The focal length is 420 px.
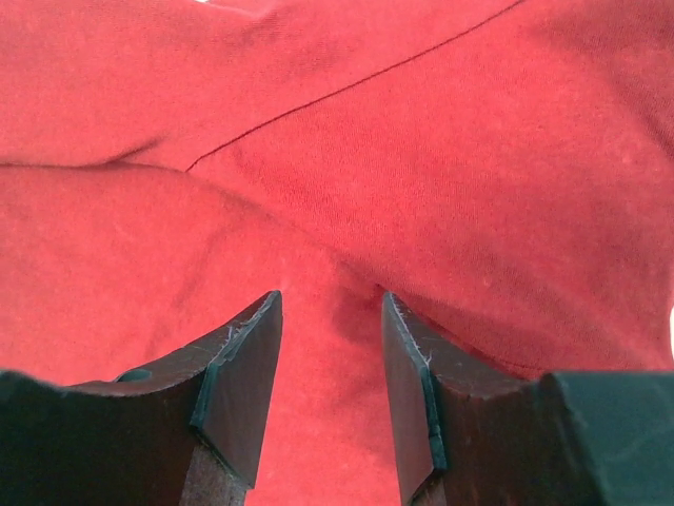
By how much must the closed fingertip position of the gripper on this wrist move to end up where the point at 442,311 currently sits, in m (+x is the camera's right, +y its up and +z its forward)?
(0.043, -0.005, 0.012)

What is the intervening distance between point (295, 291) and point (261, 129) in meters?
0.073

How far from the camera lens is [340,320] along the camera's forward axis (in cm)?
18.8

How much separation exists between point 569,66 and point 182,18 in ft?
0.496

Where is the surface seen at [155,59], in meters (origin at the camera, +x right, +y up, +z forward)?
(-0.081, 0.081, 0.174)

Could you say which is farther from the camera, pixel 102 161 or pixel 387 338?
pixel 102 161

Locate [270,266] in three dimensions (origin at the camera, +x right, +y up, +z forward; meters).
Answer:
(-0.035, -0.007, 0.192)

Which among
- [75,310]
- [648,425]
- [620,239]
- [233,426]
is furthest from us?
[75,310]

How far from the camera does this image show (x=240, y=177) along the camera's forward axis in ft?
0.556

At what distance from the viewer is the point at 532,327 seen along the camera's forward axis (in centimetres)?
15.9

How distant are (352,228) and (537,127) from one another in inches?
3.23

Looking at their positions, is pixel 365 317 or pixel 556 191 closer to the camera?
pixel 556 191

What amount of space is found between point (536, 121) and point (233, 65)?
12.3 cm

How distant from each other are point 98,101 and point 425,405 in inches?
7.57

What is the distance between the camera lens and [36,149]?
0.192 m

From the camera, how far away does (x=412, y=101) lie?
16.6 cm

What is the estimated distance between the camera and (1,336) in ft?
0.729

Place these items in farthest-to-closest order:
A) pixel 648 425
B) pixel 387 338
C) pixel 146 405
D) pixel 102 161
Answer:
pixel 102 161, pixel 387 338, pixel 146 405, pixel 648 425

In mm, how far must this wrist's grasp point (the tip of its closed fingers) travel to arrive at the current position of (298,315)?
47

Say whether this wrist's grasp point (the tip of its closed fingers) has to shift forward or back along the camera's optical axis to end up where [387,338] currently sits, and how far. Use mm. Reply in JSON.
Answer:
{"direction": "back", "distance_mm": 19}

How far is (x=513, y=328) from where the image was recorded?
15.9 cm

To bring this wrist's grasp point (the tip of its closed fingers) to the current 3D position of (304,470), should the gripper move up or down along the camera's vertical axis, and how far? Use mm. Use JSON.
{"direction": "down", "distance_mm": 88}

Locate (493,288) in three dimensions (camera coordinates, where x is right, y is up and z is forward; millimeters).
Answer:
(57, -14, 159)

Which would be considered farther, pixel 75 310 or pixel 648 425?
pixel 75 310

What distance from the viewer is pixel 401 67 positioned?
0.167m

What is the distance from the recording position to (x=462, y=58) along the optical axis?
163 millimetres
